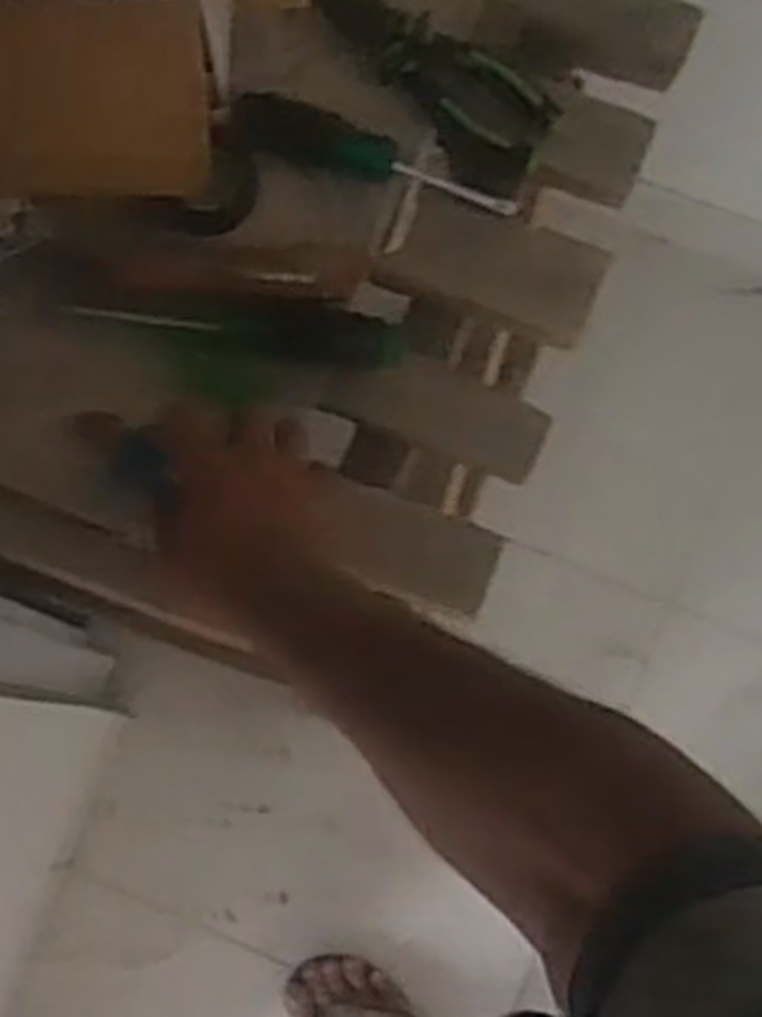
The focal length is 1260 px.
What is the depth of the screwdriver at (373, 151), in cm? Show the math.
Edges: (233, 111), (518, 206)
True span across the line of sight ≈ 17.7 cm
Span in the image = √((518 - 233)² + (206 - 111)²) = 300 px
Distance from the camera = focal length · true span / span in the image = 1260 · 17.7 / 300 = 74.3 cm
